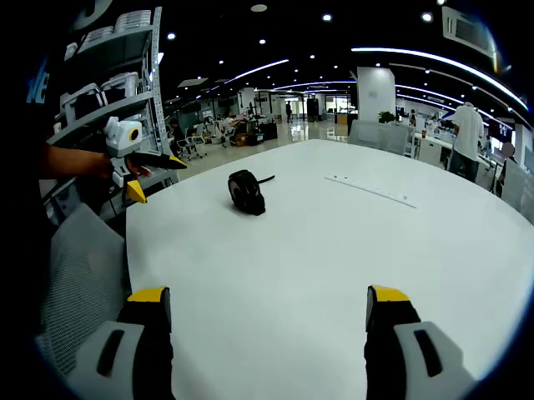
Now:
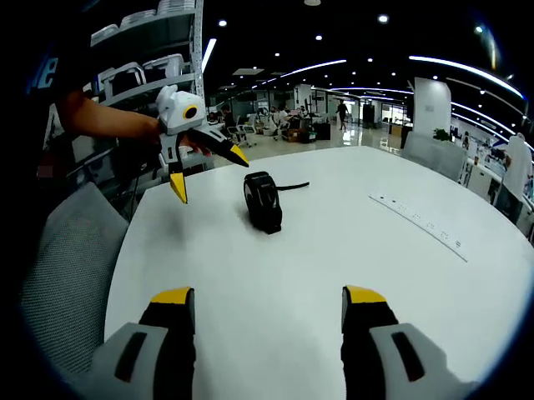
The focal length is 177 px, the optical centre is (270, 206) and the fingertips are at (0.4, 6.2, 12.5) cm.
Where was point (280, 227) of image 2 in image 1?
[264, 209]
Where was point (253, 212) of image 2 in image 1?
[240, 202]
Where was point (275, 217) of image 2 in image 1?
[259, 202]
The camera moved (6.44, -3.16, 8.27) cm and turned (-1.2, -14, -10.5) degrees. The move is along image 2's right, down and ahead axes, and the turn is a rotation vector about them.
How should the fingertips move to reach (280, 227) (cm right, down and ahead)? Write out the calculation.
In image 1: (264, 209)
Lens distortion: small
With the camera's turn undone = (264, 209) rotated by (1.2, 14, 10.5) degrees = (307, 208)
Parallax in x = 307 - 280 = 27 px
Pixels from centre = 307 - 270 = 37 px
Depth = (focal length · move right - pixels from centre · move ahead) / parallax = (177 · 6.44 - 37 · 8.27) / 27 = (1139.88 - 305.99) / 27 = 833.89 / 27 = 30.9 cm
Right of the camera = (x - centre x) · depth / focal length = (280 - 270) · 30.9 / 177 = 1.7 cm
Down from the camera = (y - centre y) · depth / focal length = (227 - 206) · 30.9 / 177 = 3.7 cm
From the fingertips = (right, down, depth) - fingertips = (1.7, 3.7, 30.9) - (0.4, 6.2, 12.5) = (1.3, -2.5, 18.4) cm
Between the fingers? no
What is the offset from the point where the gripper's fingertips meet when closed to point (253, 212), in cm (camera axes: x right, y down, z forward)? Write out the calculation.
In image 1: (240, 202)
Lens distortion: small
With the camera's turn undone = (240, 202) rotated by (1.2, 14, 10.5) degrees = (285, 197)
Parallax in x = 285 - 253 = 32 px
Pixels from centre = 285 - 270 = 15 px
Depth = (focal length · move right - pixels from centre · move ahead) / parallax = (177 · 6.44 - 15 · 8.27) / 32 = (1139.88 - 124.05) / 32 = 1015.83 / 32 = 31.7 cm
Right of the camera = (x - centre x) · depth / focal length = (253 - 270) · 31.7 / 177 = -3.0 cm
Down from the camera = (y - centre y) · depth / focal length = (212 - 206) · 31.7 / 177 = 1.1 cm
From the fingertips = (right, down, depth) - fingertips = (-3.0, 1.1, 31.7) - (0.4, 6.2, 12.5) = (-3.4, -5.1, 19.2) cm
Between the fingers? no
